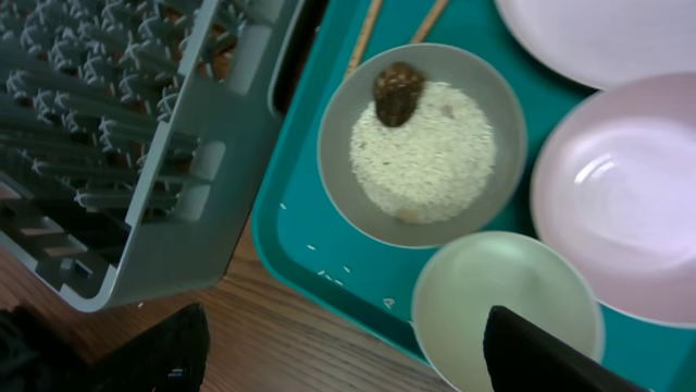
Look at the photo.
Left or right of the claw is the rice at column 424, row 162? Right
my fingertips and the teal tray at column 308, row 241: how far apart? 0.185 meters
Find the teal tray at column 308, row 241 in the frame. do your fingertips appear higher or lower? Lower
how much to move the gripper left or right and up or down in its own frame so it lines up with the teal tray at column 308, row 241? 0.030 meters to the left / 0.077 meters down
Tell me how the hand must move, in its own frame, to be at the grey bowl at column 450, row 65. 0.062 meters to the right / 0.054 meters up / 0.151 meters forward
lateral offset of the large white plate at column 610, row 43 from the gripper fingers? 0.158 meters to the right
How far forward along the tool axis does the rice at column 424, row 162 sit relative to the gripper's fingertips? 0.153 meters
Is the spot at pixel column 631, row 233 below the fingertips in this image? No
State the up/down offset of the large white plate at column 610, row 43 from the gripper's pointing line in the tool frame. 0.067 meters up
